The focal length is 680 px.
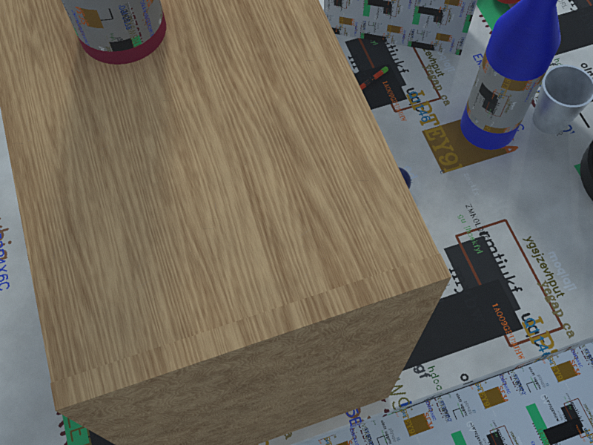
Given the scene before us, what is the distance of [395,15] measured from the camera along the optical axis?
955 millimetres

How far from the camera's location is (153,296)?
43.8 centimetres

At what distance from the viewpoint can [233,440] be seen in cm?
69.0

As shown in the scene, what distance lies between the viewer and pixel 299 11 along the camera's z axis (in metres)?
0.541

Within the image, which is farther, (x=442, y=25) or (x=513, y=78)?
(x=442, y=25)

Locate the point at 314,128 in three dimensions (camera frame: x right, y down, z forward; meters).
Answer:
(0.013, -0.068, 0.492)

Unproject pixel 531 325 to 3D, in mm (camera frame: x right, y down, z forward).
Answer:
(283, 125, 817)

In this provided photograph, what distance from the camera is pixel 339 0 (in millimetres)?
955

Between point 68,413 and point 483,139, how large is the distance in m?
0.667

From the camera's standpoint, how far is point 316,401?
657 mm

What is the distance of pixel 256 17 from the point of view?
1.769 feet

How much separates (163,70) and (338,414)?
0.441m

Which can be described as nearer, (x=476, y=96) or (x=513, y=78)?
(x=513, y=78)

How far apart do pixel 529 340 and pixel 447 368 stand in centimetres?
10.6

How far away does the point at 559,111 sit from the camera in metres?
0.878

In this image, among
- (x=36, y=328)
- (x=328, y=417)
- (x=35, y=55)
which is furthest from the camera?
(x=36, y=328)

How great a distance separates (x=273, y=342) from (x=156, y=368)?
7.5 cm

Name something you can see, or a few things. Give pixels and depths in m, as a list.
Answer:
- cup (565, 91): 0.924 m
